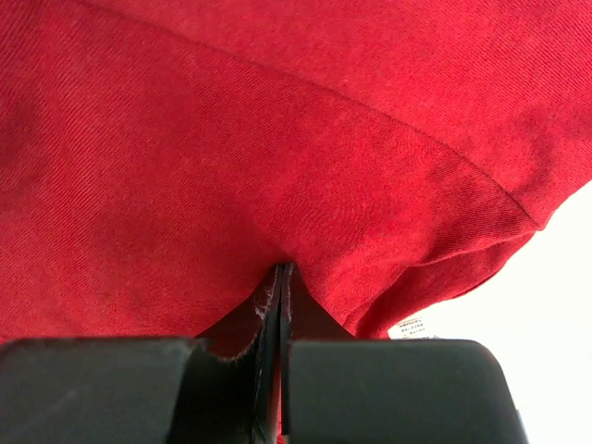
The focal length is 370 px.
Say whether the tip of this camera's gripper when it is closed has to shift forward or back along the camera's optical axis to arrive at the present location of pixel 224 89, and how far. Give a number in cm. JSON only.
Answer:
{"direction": "back", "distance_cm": 2.9}

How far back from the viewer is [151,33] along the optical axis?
10.8cm

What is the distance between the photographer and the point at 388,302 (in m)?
0.181

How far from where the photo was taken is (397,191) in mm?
145

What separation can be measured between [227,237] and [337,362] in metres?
0.118

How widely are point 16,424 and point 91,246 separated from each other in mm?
121

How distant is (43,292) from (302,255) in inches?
3.98

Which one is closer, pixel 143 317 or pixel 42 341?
pixel 42 341

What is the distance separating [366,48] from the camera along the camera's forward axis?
11.4 centimetres

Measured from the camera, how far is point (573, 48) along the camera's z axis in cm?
11.9

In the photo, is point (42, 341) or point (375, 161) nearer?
point (42, 341)

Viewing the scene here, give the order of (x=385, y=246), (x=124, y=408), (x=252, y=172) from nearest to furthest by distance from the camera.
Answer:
1. (x=124, y=408)
2. (x=252, y=172)
3. (x=385, y=246)

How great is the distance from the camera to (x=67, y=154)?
0.390 feet

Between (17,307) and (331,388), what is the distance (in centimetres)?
15.5

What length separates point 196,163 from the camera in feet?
0.428

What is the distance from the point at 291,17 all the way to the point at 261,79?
2.3 cm

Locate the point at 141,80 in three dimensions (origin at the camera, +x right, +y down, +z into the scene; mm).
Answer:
(-48, -45, 113)

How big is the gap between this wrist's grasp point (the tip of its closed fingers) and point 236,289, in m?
0.024

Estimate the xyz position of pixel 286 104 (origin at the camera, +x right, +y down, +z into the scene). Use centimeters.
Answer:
(-0.4, -4.2, 12.6)

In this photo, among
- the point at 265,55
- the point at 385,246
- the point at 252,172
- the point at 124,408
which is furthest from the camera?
the point at 385,246

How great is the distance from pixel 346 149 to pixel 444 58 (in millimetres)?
44

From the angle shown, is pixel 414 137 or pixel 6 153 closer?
pixel 6 153

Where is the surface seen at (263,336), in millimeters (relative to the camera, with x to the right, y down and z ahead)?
(-7, 24, 79)

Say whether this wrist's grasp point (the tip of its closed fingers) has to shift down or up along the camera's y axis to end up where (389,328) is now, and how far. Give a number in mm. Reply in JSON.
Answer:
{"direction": "down", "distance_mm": 34}

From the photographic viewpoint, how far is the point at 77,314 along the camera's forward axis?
0.483 ft

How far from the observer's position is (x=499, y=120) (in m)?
0.139

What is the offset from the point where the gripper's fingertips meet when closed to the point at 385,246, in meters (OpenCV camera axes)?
(0.043, -0.010, 0.008)
